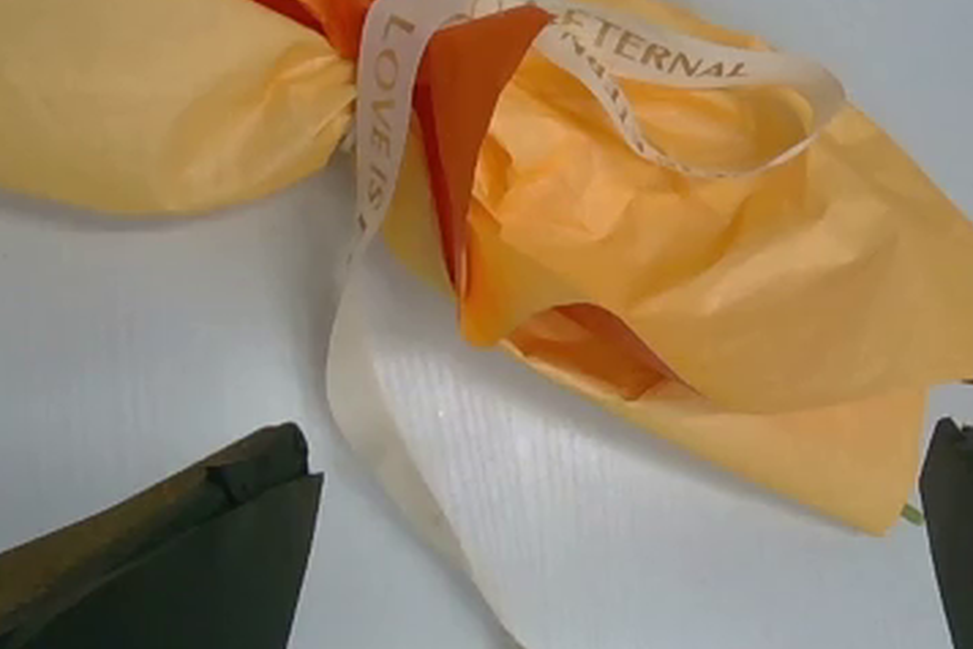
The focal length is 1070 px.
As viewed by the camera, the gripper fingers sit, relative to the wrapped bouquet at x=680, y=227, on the left.
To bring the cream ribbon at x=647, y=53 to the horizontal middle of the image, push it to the left.
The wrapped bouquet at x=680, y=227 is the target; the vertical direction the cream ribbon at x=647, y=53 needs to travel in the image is down.
